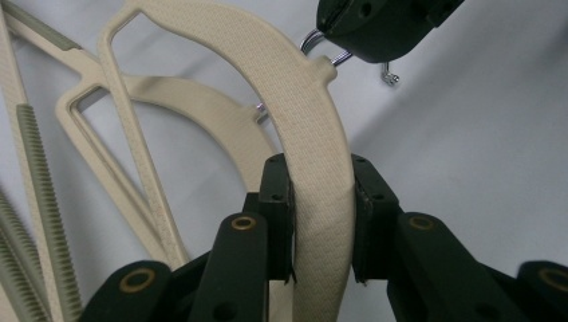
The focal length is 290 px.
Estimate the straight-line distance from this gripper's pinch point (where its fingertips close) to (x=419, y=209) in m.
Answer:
0.055

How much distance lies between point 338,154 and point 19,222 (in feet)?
0.500

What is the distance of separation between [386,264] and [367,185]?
0.019 metres

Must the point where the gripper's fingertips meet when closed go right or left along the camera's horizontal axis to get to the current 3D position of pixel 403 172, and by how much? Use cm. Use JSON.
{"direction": "right", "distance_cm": 4.6}

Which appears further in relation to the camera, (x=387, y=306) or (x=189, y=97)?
(x=189, y=97)

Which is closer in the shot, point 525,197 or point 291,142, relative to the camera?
point 291,142

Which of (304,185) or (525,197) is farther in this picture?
(525,197)

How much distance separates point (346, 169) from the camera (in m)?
0.072

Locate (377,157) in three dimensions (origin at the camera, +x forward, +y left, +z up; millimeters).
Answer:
(139, -44, 2)

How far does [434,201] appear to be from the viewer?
0.428ft

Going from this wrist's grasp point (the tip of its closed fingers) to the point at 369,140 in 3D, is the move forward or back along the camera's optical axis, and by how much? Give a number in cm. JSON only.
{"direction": "forward", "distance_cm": 2.9}

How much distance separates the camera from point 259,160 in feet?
0.446

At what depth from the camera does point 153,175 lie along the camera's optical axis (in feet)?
0.398

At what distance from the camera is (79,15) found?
178mm

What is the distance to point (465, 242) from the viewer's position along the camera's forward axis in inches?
4.89

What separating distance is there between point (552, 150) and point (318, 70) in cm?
13.1

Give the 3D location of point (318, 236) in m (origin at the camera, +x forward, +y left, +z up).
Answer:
(0.072, -0.008, -0.019)

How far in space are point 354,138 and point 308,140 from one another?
7.3cm

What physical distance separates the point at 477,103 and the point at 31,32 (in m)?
0.253

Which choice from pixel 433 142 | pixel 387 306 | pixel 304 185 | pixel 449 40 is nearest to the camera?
pixel 304 185

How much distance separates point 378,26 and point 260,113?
0.085 metres

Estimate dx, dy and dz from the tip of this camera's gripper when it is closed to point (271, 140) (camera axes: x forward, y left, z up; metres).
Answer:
(0.029, 0.016, 0.018)

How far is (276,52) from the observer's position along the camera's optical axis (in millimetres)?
88

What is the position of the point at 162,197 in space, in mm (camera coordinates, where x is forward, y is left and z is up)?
(123, 52, -16)

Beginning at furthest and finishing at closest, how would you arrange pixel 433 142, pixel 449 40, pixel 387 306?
pixel 449 40 > pixel 433 142 > pixel 387 306

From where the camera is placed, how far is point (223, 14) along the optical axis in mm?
95

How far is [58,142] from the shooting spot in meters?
0.148
